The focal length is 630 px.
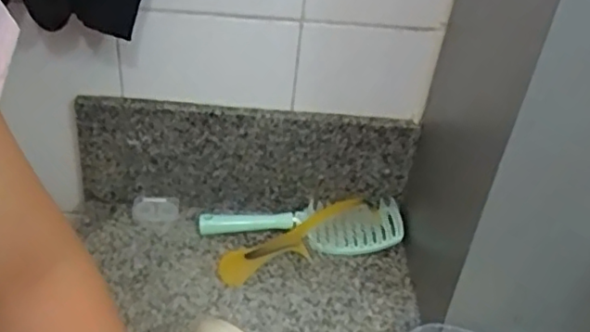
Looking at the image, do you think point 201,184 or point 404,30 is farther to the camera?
point 201,184

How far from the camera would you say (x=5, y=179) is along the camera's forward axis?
364mm

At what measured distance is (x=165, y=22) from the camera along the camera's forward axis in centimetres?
66.7

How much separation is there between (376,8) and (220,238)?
32.8 centimetres

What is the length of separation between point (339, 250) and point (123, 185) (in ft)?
0.91

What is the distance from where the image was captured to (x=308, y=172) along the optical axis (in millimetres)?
779

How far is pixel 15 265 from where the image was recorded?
364mm

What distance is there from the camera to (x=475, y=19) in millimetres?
640

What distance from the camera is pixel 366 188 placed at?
2.591ft

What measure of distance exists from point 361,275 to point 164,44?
347 mm

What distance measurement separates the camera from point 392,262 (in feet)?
2.50

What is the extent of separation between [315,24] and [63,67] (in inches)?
11.07

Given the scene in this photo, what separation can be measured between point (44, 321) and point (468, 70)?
494mm

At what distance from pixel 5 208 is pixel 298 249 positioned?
41.5 cm

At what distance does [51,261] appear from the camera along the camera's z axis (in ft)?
1.24

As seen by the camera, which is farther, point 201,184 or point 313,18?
point 201,184

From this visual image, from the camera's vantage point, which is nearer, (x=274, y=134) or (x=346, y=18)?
(x=346, y=18)

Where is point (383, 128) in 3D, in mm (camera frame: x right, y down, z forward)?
(105, -45, 747)

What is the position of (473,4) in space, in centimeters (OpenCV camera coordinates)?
(18.0, -16.4, 63.4)

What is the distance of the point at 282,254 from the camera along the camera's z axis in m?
0.75

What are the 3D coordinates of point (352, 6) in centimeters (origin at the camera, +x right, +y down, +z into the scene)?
(6.0, -16.8, 66.4)
